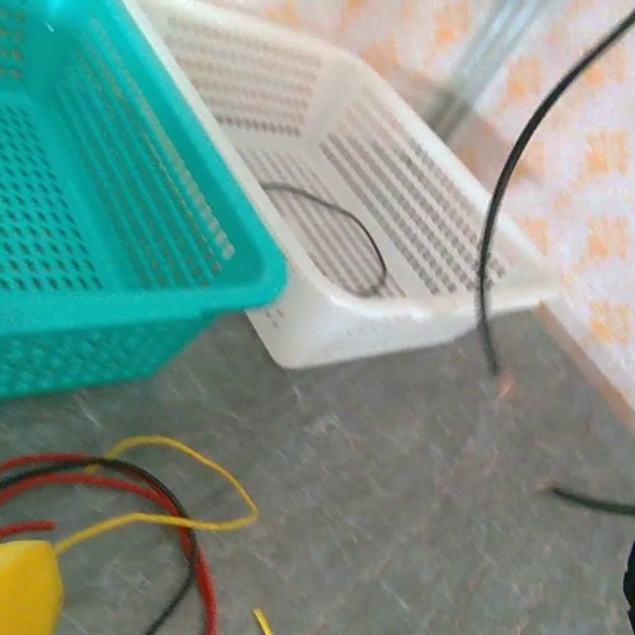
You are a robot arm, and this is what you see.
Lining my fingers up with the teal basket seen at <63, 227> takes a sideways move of 186 mm left.
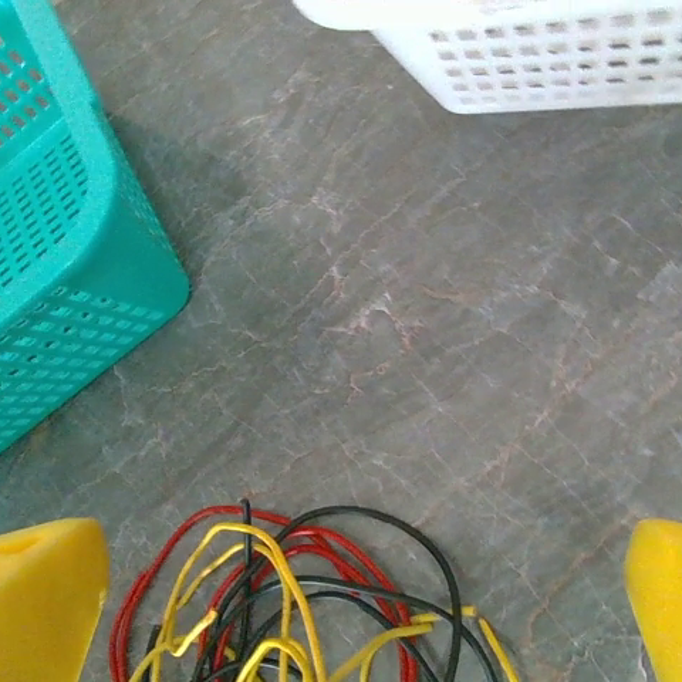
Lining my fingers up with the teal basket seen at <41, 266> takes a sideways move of 116 mm left.
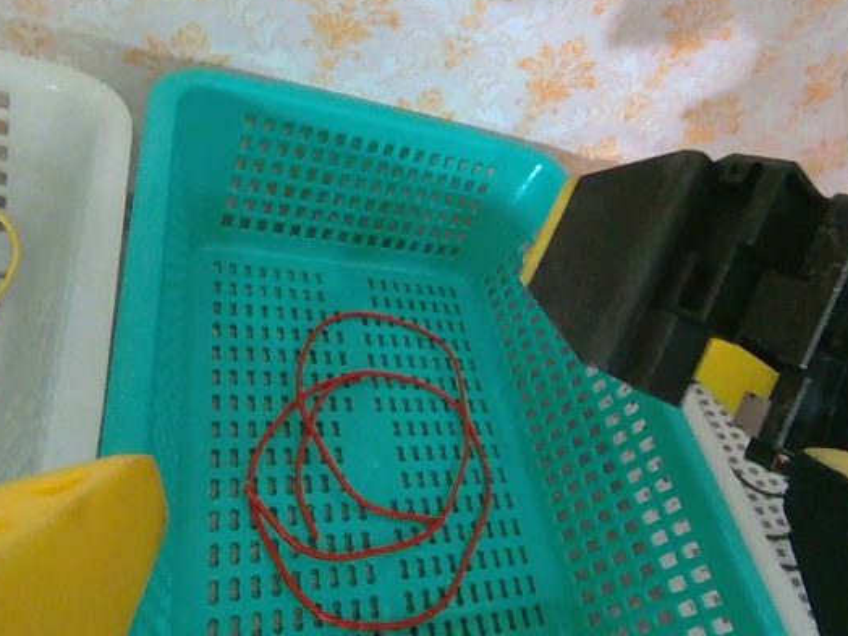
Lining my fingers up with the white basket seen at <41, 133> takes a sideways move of 203 mm left.
